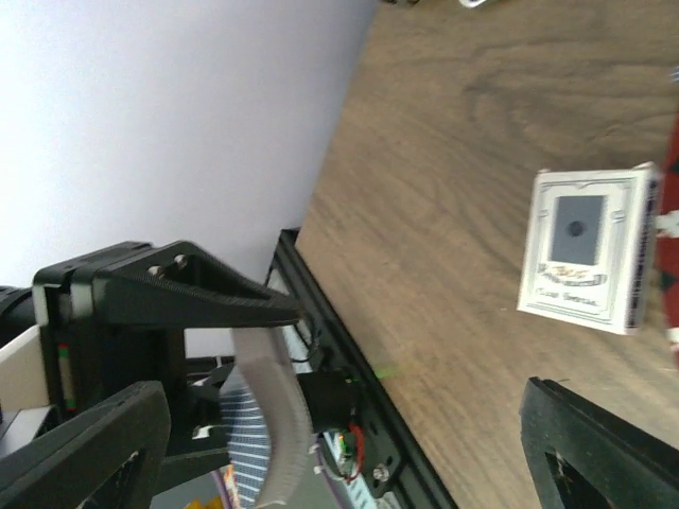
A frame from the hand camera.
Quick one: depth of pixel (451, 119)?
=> 36.6 centimetres
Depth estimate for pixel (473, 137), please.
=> 34.1 centimetres
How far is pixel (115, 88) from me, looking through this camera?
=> 47.3 centimetres
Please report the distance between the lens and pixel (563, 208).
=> 25.0 centimetres
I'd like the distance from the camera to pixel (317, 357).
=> 51.6 centimetres
